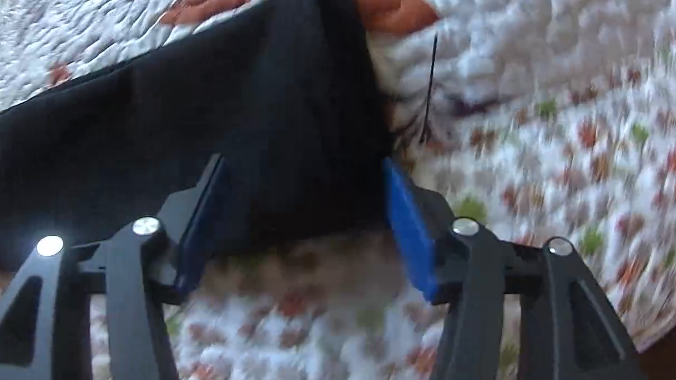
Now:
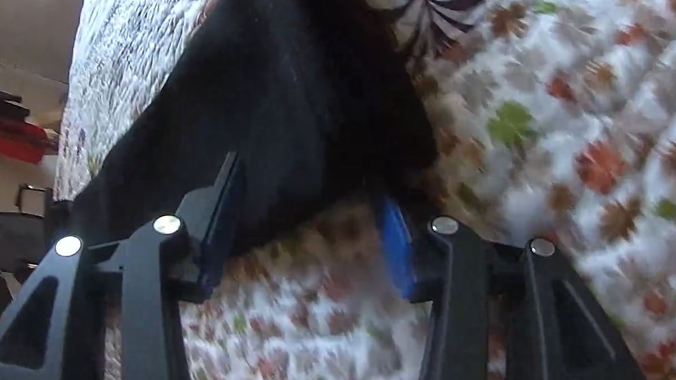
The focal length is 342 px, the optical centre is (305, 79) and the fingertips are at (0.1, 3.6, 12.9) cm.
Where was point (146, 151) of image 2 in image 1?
[79, 124]
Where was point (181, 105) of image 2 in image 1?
[144, 100]
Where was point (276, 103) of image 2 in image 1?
[269, 130]
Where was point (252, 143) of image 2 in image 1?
[232, 158]
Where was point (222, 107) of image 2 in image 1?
[194, 114]
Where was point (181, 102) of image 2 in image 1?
[145, 97]
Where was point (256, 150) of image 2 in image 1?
[236, 166]
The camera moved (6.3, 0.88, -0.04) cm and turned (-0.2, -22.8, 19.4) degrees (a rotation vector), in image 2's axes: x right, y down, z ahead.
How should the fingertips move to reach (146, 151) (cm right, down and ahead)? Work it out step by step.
Same point in image 1: (79, 124)
Lens distortion: too large to triangulate
Depth by eye ~ 21.5 cm
Right of the camera ~ -11.1 cm
Down from the camera ~ 5.0 cm
From the fingertips = (right, down, depth) - fingertips = (-11.1, 5.0, 21.5) - (0.1, 3.6, 12.9) = (-11.2, 1.4, 8.6) cm
Would the fingertips close on that exact spot? no
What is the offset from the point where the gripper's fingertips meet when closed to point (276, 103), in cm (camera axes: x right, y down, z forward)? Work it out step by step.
Same point in image 1: (269, 130)
Lens distortion: small
Without the rotation = (269, 130) rotated by (0.2, 22.8, -19.4) degrees = (426, 117)
Parallax in x = 426 - 276 = 150 px
Pixels from centre = 426 - 305 = 121 px
Depth = (focal length * move right - pixels from centre * move ahead) / parallax = (342 * 6.3 - 121 * (-0.04)) / 150 = (2154.6 - (-4.84)) / 150 = 2159.44 / 150 = 14.4 cm
Right of the camera = (x - centre x) * depth / focal length = (276 - 305) * 14.4 / 342 = -1.2 cm
Down from the camera = (y - centre y) * depth / focal length = (103 - 79) * 14.4 / 342 = 1.0 cm
From the fingertips = (right, down, depth) - fingertips = (-1.2, 1.0, 14.4) - (0.1, 3.6, 12.9) = (-1.3, -2.6, 1.5) cm
Would the fingertips close on that exact spot? no
